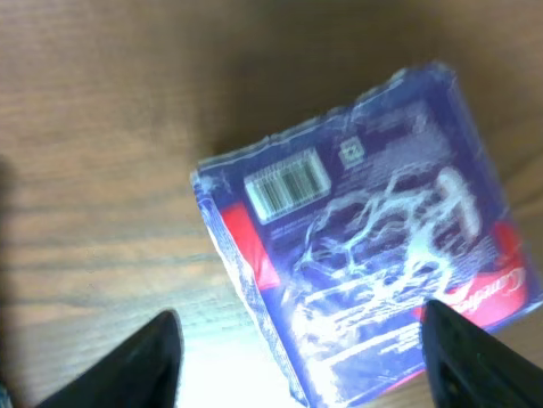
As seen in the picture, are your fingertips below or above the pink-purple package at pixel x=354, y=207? below
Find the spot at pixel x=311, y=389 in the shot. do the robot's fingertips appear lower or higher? higher
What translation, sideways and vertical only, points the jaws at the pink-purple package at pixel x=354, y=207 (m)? 0.026m to the right; 0.003m up
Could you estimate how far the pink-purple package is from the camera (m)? 0.157m
